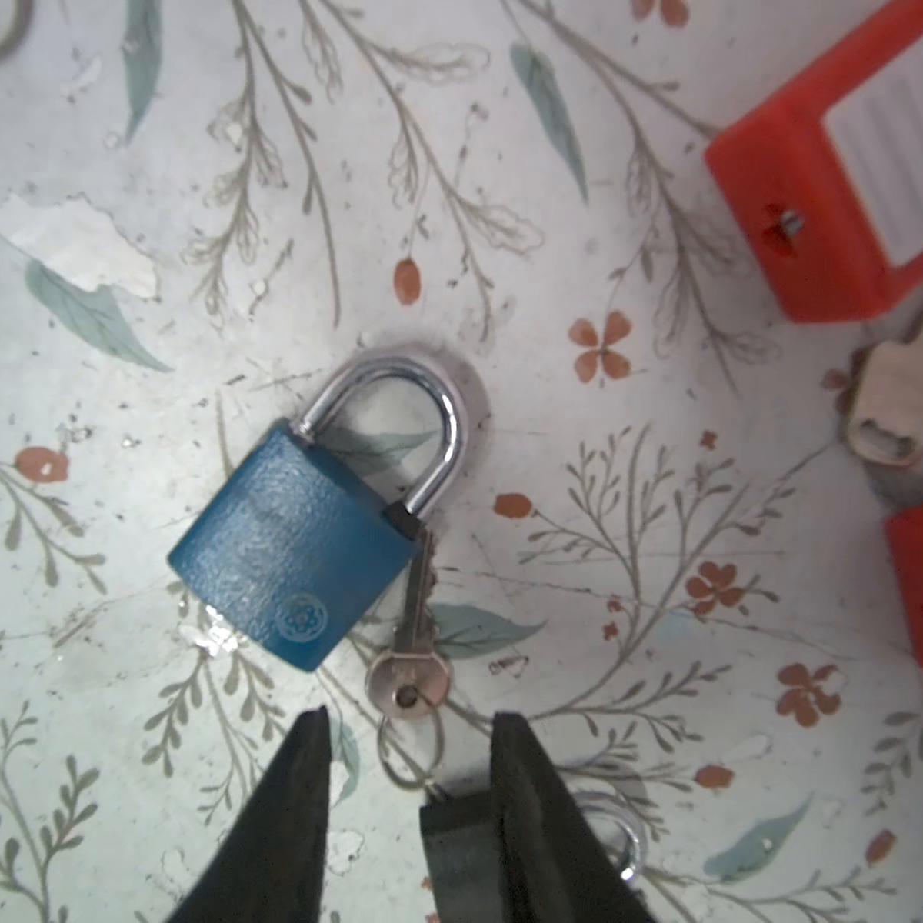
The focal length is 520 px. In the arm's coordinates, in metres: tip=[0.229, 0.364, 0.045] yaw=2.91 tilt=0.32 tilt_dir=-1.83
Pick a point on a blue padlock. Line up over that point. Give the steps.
Blue padlock: at (285, 552)
Going straight down, the gripper lands at: (405, 665)
Gap right in the image ≈ -0.023 m
Gap up in the image ≈ 0.031 m
Image right, in the arm's axes = (cos(yaw), sin(yaw)) = (cos(2.91), sin(2.91)) = (-0.973, 0.230)
Image up, in the arm's axes = (-sin(yaw), cos(yaw)) = (-0.230, -0.973)
Move = gap right · image right + gap up · image up = -0.023 · (-0.973, 0.230) + 0.031 · (-0.230, -0.973) = (0.015, -0.035) m
New position = tip + move = (0.229, 0.364) + (0.015, -0.035) = (0.244, 0.329) m
Distance to move = √(0.015² + (-0.035)²) = 0.038 m
Lined up to begin with (within 0.02 m)? 0.038 ≥ 0.02, so no
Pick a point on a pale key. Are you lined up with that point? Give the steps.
Pale key: at (910, 391)
Going straight down, the gripper lands at: (405, 665)
Gap right in the image ≈ 0.107 m
Gap up in the image ≈ 0.058 m
Image right, in the arm's axes = (cos(yaw), sin(yaw)) = (cos(2.91), sin(2.91)) = (-0.973, 0.230)
Image up, in the arm's axes = (-sin(yaw), cos(yaw)) = (-0.230, -0.973)
Move = gap right · image right + gap up · image up = 0.107 · (-0.973, 0.230) + 0.058 · (-0.230, -0.973) = (-0.117, -0.032) m
New position = tip + move = (0.229, 0.364) + (-0.117, -0.032) = (0.112, 0.332) m
Distance to move = √((-0.117)² + (-0.032)²) = 0.121 m
Lined up (within 0.02 m)? 0.121 ≥ 0.02, so no
